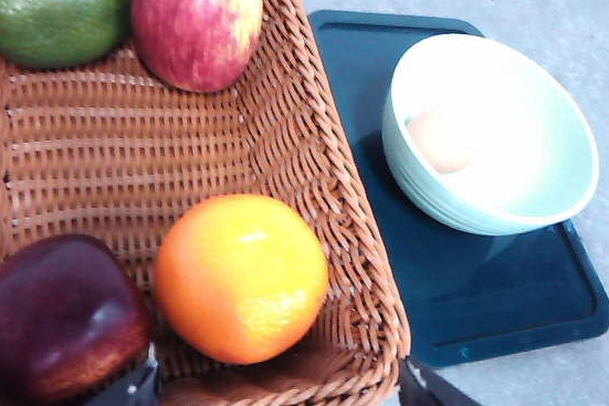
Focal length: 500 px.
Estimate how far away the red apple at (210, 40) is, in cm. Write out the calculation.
Actual size: about 6.7 cm
Edge pixels: (135, 40), (258, 40)
Size in pixels = 258 - 135 = 123 px
Distance = focal length * actual size / size in pixels = 500 * 6.7 / 123 = 27.2 cm
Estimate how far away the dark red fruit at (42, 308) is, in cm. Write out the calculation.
Actual size: about 5.7 cm
Edge pixels: (8, 259), (95, 384)
Size in pixels = sqrt((95 - 8)^2 + (384 - 259)^2) = 152 px
Distance = focal length * actual size / size in pixels = 500 * 5.7 / 152 = 18.8 cm
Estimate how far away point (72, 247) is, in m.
0.193
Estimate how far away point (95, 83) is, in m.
0.294
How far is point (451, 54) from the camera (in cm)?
33.0
